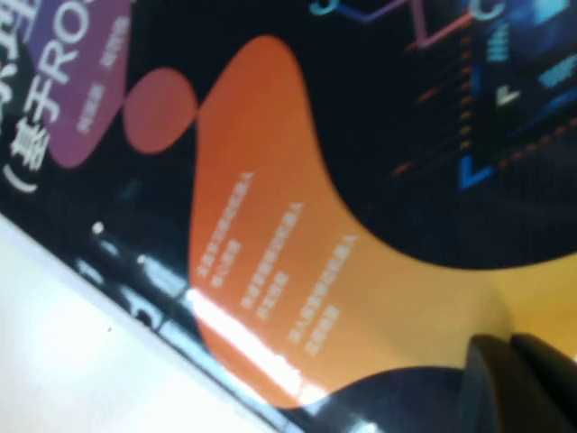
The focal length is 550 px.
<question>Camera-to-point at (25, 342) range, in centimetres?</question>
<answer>~27.7cm</answer>
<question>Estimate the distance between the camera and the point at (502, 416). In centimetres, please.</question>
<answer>~8.5cm</answer>
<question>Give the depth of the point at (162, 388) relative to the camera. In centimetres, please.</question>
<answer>~24.7cm</answer>
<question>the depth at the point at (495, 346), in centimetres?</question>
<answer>~10.7cm</answer>
